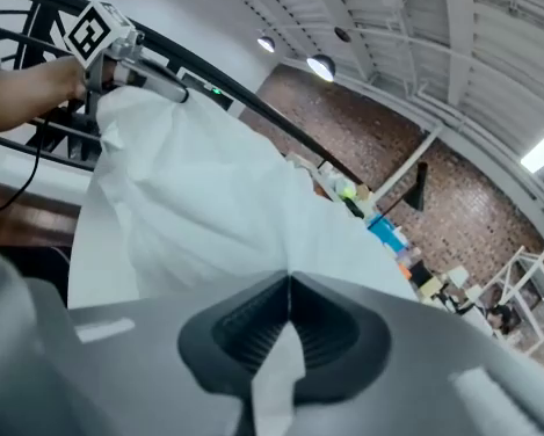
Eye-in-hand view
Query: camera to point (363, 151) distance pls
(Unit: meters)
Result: Around 2.770 m.
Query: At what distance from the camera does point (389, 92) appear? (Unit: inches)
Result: Looks like 95.0 in.
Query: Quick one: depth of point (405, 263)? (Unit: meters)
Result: Roughly 0.849 m.
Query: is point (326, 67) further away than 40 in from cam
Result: yes
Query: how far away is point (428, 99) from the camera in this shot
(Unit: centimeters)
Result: I'd say 154.5 cm.
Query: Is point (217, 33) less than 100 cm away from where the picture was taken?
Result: no
